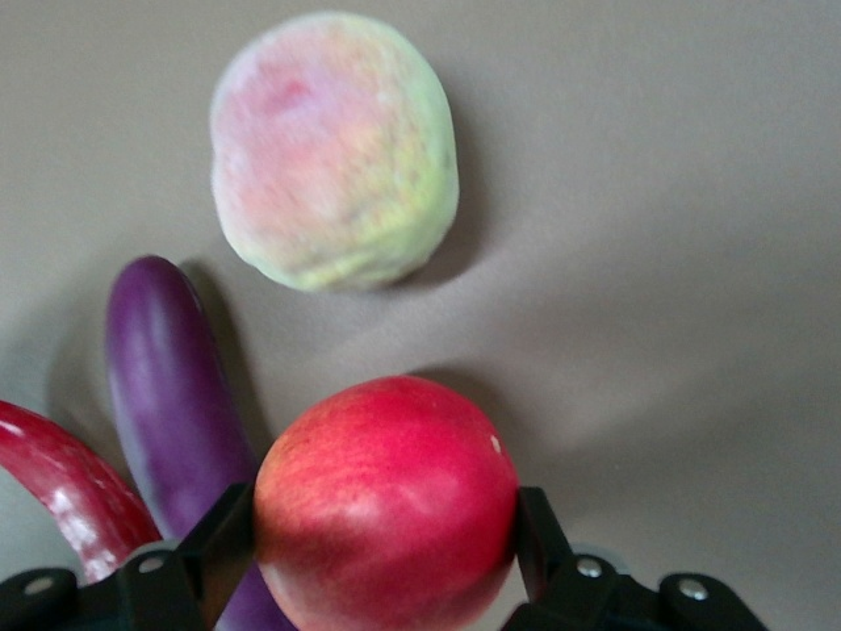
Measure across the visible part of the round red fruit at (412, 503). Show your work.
Actual span ≈ 7.2 cm
Endpoints: (254, 503), (515, 503)
Apparent span = 515 − 254 = 261 px
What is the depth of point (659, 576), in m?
0.179
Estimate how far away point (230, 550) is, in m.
0.132
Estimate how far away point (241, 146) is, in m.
0.137
